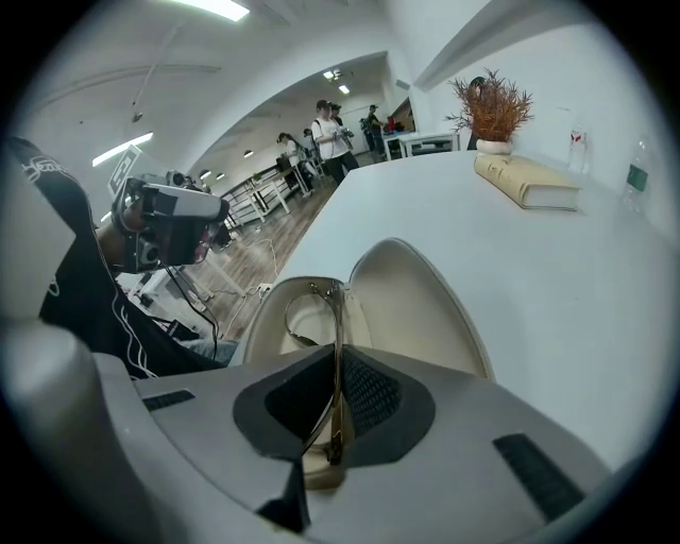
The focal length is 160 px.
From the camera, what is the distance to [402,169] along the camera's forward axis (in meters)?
0.489

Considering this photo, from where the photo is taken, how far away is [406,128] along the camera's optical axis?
299.1 cm

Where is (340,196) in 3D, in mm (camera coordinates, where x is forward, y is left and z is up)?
(462, 1, 220)

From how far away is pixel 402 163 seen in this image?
1.830 feet

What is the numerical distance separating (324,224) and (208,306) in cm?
232.5

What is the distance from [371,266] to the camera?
143mm

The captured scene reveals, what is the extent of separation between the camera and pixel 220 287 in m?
1.995

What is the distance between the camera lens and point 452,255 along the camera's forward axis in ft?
0.554

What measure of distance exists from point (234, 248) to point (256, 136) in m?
3.186

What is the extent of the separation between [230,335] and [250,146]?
15.511 ft

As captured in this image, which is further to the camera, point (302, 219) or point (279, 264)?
point (302, 219)

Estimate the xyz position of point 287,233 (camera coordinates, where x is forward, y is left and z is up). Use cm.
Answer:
(241.6, 84.0, 55.4)

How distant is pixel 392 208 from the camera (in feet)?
0.983

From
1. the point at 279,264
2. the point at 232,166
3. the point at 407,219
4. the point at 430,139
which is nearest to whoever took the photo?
the point at 407,219

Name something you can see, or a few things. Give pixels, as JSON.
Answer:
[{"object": "glasses", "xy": [336, 350]}, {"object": "potted dried plant", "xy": [493, 107]}, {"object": "lid", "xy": [420, 302]}, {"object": "tan book", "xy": [529, 182]}]

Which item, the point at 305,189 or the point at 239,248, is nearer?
the point at 239,248

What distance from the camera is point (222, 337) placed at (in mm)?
1310

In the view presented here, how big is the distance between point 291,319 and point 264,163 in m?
5.191
